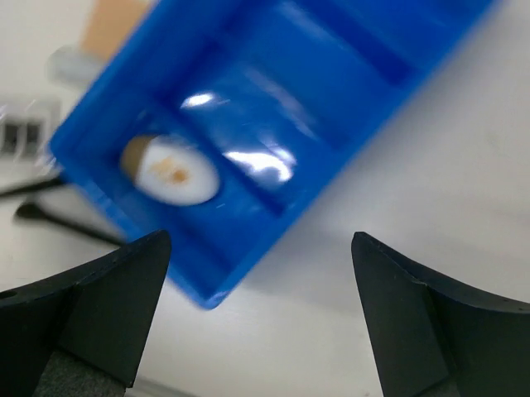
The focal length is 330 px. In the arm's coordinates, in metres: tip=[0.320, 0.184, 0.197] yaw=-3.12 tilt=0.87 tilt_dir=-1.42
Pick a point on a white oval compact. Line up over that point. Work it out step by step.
White oval compact: at (169, 172)
Spot straight below the gripper: (285, 220)
Offset right in the picture ≈ -0.119 m
Offset up in the picture ≈ 0.040 m
Picture right, in the arm's axes = (cos(yaw), sin(yaw)) = (cos(-3.12), sin(-3.12)) = (-1.000, -0.022)
Picture up, in the arm's axes = (-sin(yaw), cos(yaw)) = (0.022, -1.000)
Move = offset right × picture right + offset up × picture up = -0.119 × (-1.000, -0.022) + 0.040 × (0.022, -1.000) = (0.120, -0.037) m
Target = tip + move = (0.320, 0.184) + (0.120, -0.037) = (0.440, 0.147) m
Distance to move = √(0.120² + (-0.037)²) = 0.126 m
Lined up to begin with (within 0.02 m)? 0.126 ≥ 0.02, so no
